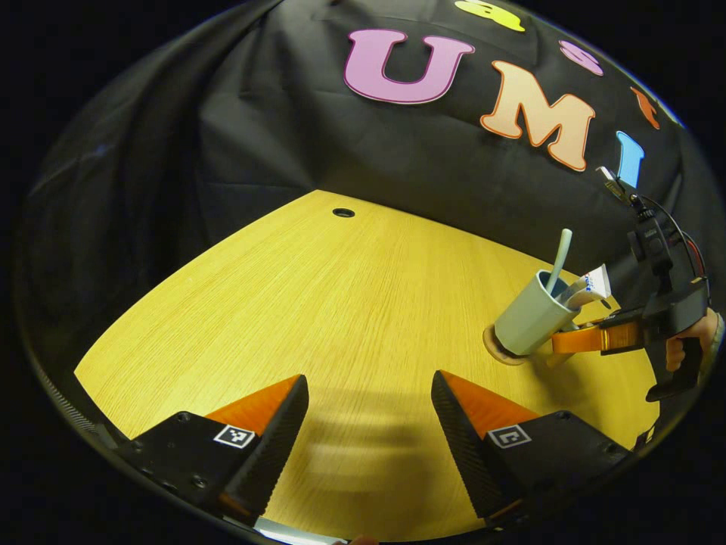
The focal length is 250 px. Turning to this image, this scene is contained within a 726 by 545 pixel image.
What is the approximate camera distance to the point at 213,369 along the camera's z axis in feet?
0.64

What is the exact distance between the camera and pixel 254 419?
0.265ft

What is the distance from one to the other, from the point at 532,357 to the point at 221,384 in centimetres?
41.2

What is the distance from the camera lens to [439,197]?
0.57 m

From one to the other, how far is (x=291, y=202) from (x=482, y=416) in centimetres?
60.4

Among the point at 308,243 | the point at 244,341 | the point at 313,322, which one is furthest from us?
the point at 308,243

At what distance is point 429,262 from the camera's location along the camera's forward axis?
1.488 ft

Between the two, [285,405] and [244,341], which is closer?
[285,405]

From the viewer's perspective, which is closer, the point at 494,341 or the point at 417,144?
the point at 494,341

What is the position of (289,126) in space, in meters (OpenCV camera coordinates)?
(-0.193, -0.426, 0.497)

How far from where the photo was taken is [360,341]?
0.902ft

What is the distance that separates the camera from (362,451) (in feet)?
0.53

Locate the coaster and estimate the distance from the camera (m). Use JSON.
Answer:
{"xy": [497, 350], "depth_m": 0.284}

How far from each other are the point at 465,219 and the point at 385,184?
0.24 m

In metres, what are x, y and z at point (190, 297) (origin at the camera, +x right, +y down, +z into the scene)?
(-0.234, 0.035, 0.265)

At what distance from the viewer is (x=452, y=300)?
1.212ft

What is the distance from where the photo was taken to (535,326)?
226 mm

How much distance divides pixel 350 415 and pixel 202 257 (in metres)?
0.34
